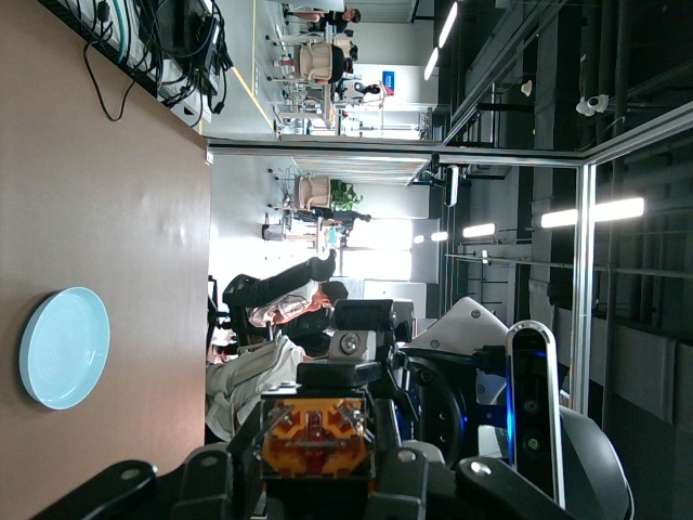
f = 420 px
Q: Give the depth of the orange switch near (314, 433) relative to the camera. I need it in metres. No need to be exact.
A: I'd say 0.16 metres.
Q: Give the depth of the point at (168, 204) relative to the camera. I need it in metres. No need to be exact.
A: I'd say 1.00 metres.
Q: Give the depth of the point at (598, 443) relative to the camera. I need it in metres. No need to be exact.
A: I'd say 0.27 metres.
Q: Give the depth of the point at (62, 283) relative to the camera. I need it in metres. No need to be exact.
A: I'd say 0.64 metres.
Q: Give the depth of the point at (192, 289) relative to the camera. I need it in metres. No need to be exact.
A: I'd say 1.17 metres.
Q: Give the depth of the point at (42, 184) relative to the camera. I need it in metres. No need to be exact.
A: I'd say 0.59 metres.
